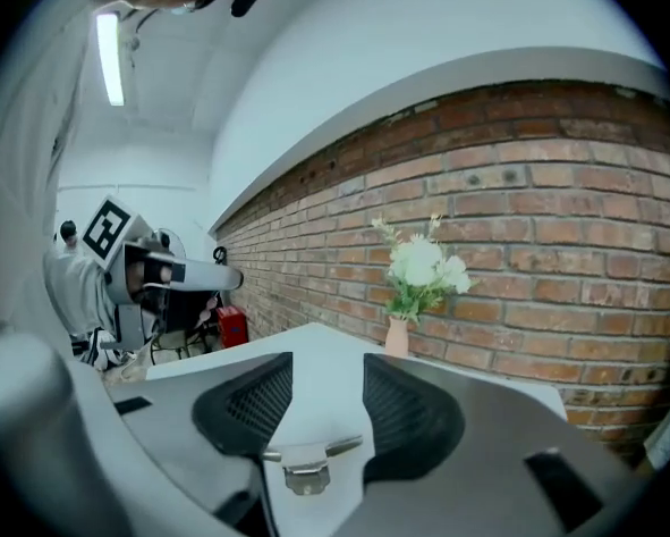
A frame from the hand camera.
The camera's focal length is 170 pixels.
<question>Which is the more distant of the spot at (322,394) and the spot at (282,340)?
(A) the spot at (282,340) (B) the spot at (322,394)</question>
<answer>(A)</answer>
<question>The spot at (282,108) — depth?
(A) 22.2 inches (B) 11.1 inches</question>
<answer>(A)</answer>
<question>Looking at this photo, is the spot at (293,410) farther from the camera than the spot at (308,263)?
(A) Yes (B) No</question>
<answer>(B)</answer>
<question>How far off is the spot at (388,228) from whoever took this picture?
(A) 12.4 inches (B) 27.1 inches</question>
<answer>(A)</answer>
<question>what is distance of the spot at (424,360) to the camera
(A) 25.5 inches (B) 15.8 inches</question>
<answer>(B)</answer>
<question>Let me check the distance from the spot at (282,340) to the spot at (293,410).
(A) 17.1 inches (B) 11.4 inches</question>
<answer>(B)</answer>
